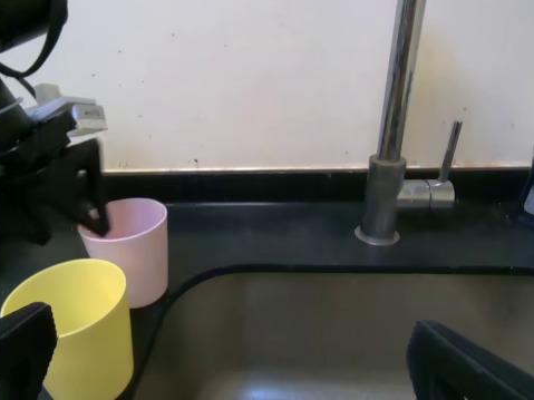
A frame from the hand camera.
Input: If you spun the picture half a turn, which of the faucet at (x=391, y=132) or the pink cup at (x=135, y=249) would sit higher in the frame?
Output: the pink cup
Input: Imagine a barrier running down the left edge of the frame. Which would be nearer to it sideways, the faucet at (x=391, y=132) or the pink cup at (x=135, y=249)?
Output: the pink cup
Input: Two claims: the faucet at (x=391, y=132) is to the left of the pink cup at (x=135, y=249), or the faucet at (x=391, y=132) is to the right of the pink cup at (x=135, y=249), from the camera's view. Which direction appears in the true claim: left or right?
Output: right
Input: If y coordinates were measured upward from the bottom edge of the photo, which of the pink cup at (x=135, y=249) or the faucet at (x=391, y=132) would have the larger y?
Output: the faucet
